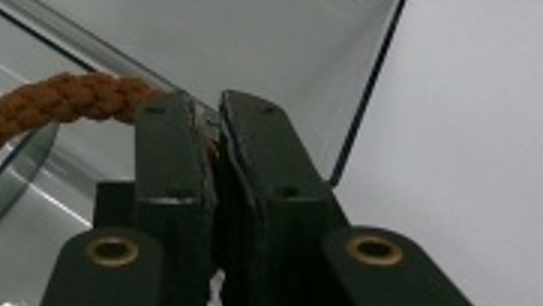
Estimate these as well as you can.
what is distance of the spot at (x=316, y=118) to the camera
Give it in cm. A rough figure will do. Roughly 20 cm.
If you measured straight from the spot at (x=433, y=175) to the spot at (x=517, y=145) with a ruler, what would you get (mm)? approx 35 mm
